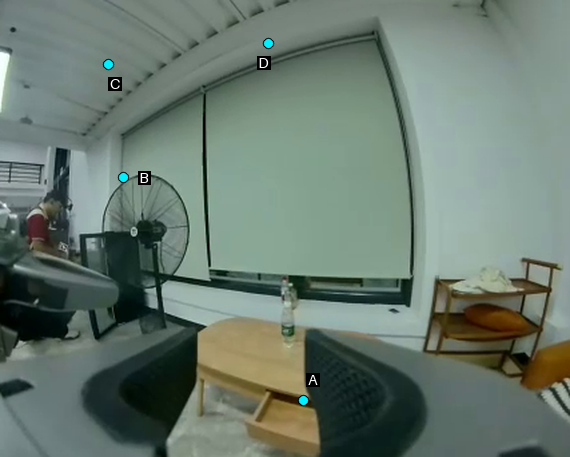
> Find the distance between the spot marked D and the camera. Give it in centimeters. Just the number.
144
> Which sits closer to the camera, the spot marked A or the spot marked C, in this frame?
spot marked A
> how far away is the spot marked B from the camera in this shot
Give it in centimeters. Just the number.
247
